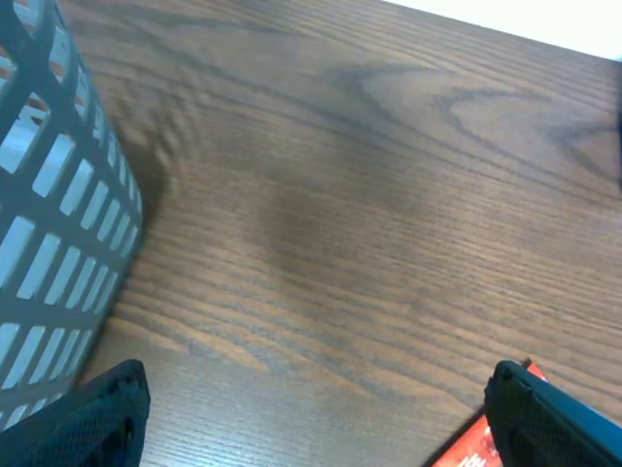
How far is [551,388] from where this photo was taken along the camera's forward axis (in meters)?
0.08

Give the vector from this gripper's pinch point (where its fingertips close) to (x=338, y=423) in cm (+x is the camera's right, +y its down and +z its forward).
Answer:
(1.9, 9.9, 19.7)

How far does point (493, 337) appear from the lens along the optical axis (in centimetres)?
31.7

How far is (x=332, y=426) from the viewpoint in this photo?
0.29 m

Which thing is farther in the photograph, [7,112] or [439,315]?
[439,315]

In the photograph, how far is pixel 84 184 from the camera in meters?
0.18

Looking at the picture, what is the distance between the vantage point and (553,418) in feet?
0.23

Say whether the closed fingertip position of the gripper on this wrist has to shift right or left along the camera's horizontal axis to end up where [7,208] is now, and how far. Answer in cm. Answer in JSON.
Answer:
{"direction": "left", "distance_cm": 10.0}

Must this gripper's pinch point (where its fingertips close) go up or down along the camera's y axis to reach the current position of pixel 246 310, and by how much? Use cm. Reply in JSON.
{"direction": "down", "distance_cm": 2.3}

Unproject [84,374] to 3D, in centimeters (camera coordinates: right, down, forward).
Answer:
(-15.5, 9.6, 28.9)

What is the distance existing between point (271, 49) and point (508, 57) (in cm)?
22.5

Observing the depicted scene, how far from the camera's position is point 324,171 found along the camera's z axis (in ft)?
1.14

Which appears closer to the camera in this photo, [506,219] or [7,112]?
[7,112]

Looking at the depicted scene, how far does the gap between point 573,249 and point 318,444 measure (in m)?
0.26

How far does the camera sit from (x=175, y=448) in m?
0.28

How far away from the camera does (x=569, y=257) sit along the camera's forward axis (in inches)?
13.43

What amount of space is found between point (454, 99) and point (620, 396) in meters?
0.27

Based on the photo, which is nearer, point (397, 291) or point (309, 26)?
point (397, 291)

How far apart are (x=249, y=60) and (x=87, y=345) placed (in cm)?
26.4

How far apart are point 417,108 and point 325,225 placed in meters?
0.14

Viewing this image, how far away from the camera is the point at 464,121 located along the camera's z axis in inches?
14.64

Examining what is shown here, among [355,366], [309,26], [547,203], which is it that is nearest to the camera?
[355,366]

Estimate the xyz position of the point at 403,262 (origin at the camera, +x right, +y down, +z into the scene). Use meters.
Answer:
(0.073, 0.023, 0.329)

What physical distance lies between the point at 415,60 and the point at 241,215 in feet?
0.71

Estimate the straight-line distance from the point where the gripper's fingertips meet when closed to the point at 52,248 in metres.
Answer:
0.13

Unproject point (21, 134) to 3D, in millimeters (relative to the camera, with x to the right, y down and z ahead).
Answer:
(-98, -33, 142)

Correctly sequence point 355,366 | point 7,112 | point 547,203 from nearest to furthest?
point 7,112, point 355,366, point 547,203
